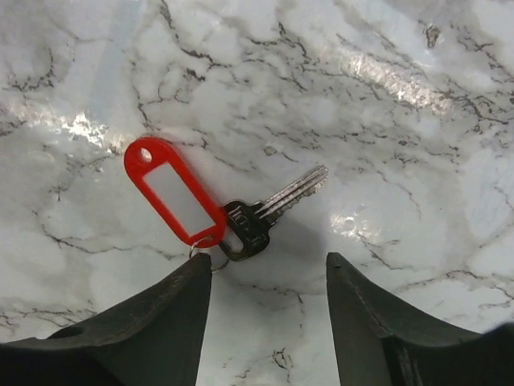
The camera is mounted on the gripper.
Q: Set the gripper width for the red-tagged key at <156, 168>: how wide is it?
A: Approximately 2.0 cm.
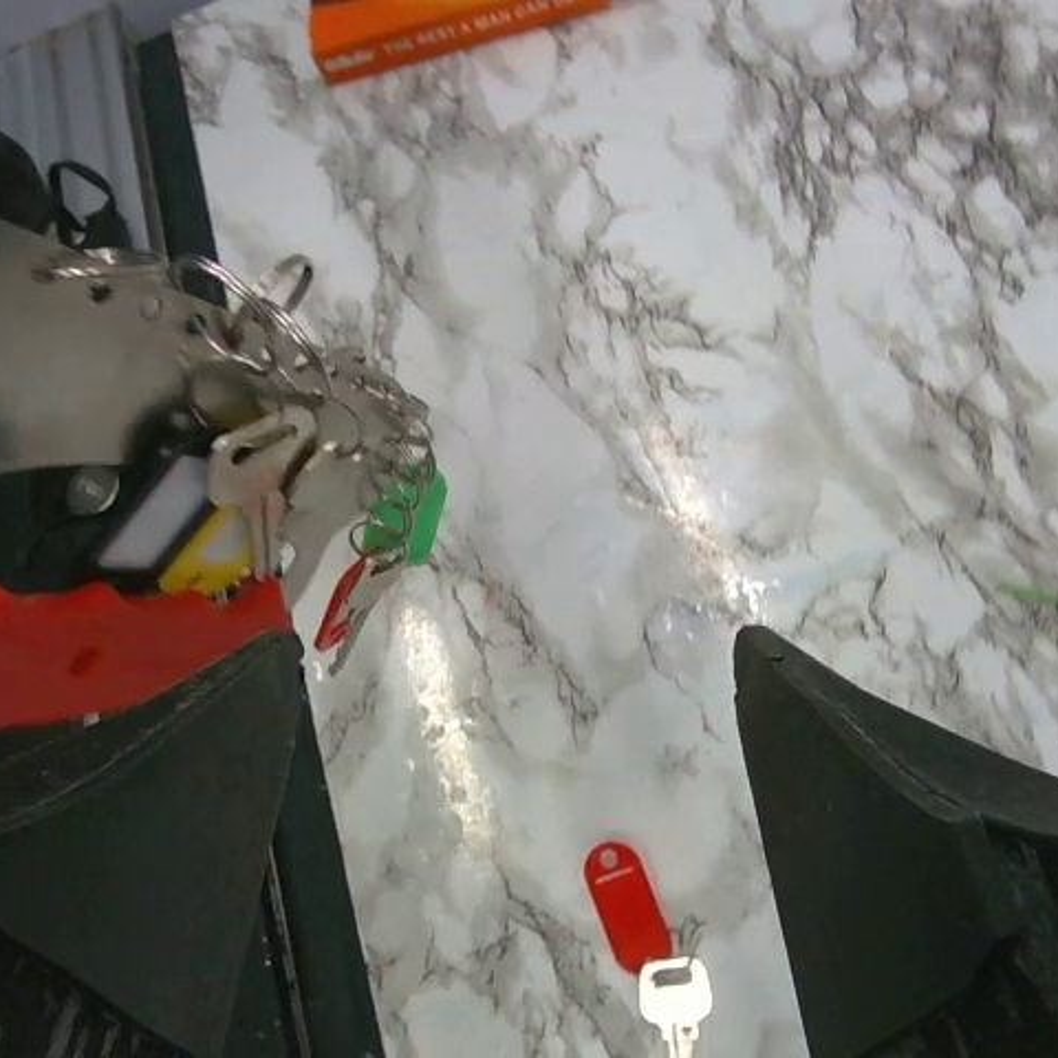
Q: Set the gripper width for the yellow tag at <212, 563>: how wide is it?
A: Approximately 1.8 cm.
